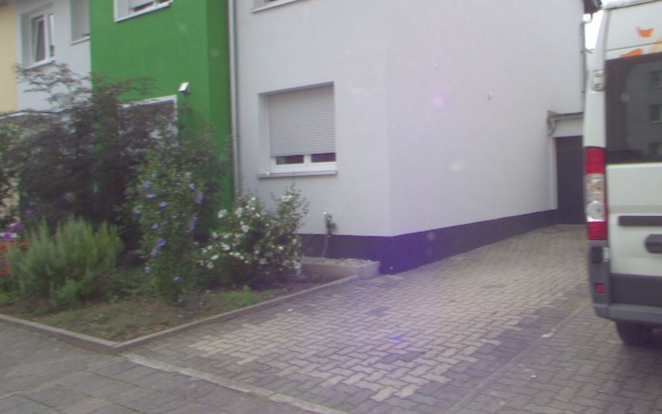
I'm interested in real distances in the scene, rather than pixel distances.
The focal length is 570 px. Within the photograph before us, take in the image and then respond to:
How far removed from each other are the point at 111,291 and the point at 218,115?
3.28m

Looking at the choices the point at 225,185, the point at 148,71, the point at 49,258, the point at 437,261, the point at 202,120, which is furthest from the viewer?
the point at 148,71

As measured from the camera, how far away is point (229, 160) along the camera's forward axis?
9860 mm

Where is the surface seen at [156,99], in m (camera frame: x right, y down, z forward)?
(-3.03, -1.85, 10.53)

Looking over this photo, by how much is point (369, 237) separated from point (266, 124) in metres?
2.86

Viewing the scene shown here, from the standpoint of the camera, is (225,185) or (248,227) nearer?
(248,227)

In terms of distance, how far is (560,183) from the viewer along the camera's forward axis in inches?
506

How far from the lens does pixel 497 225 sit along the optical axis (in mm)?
10521

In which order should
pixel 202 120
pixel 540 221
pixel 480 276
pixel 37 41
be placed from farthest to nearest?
pixel 37 41 → pixel 540 221 → pixel 202 120 → pixel 480 276

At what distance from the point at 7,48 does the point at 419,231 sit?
12.6 meters

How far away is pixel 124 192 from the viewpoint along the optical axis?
9.07 meters

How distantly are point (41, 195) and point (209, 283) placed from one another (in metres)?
2.81

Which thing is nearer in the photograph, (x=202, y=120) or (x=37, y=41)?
(x=202, y=120)

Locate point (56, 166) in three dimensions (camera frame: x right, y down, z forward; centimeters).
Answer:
(-392, -59, 890)

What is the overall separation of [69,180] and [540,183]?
9.10 meters

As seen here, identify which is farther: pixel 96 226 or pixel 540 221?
pixel 540 221

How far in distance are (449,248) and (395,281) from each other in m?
1.87

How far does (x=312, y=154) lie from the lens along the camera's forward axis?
9160 mm

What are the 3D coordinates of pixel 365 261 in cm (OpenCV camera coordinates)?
(53, 74, 818)

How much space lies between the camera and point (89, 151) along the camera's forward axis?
29.5 ft

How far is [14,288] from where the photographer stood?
310 inches

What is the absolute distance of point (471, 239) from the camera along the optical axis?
9.67 metres

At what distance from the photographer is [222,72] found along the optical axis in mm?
9703
